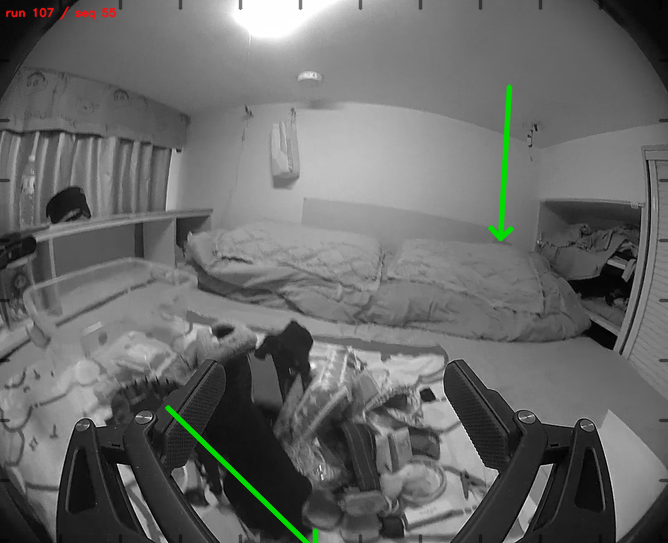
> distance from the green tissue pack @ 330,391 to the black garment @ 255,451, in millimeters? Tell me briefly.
Somewhere around 132mm.
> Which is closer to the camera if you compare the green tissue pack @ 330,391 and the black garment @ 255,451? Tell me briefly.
The closer one is the black garment.
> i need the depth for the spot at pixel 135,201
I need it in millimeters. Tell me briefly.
1007mm.
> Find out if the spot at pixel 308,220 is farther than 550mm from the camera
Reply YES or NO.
YES
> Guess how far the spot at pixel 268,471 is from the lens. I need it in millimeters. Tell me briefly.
I'd say 214mm.
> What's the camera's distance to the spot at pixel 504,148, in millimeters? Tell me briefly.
Roughly 1106mm from the viewpoint.
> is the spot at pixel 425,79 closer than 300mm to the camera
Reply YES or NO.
NO
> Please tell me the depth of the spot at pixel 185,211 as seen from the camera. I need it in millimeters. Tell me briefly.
Depth: 1113mm.
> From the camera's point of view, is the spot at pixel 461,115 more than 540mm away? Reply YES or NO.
YES
